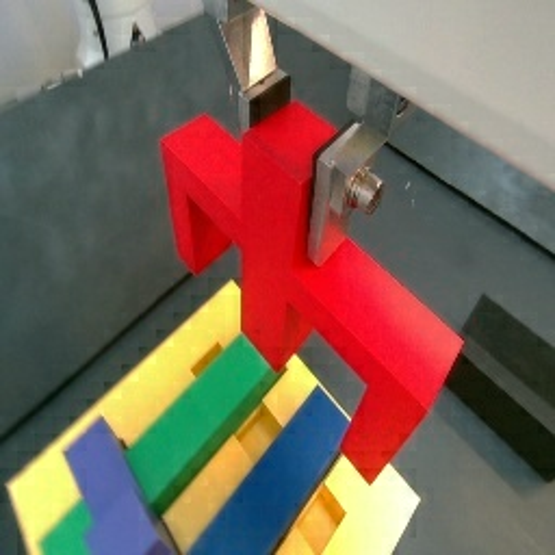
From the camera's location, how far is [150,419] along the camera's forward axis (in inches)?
11.52

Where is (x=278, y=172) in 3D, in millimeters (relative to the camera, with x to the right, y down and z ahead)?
(3, -29, 120)

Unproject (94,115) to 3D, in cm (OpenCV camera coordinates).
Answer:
(-19.6, -13.6, 37.3)

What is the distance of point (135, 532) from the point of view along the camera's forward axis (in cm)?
18.5

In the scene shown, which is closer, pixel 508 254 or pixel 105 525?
pixel 105 525

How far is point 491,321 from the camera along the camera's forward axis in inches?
14.77

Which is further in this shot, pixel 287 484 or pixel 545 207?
pixel 545 207

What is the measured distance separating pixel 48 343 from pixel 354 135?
363mm

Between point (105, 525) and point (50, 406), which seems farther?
point (50, 406)

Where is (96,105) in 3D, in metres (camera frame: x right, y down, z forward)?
(-0.194, -0.146, 0.374)

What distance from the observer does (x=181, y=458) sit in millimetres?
251

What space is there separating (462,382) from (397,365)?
0.906 feet

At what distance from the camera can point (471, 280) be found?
436 millimetres

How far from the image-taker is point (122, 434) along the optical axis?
286mm

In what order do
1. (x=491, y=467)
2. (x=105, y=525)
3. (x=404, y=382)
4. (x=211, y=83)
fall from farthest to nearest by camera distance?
(x=211, y=83) > (x=491, y=467) > (x=105, y=525) > (x=404, y=382)

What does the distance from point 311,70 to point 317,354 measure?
341 mm

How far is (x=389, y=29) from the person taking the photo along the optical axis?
6.7cm

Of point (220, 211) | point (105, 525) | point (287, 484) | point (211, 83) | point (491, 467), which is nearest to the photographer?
point (220, 211)

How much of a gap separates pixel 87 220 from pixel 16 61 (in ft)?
1.92

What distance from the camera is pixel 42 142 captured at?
0.35 metres

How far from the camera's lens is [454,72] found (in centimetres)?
6.2

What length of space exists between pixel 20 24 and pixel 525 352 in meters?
0.98

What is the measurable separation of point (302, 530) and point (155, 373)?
16.3cm
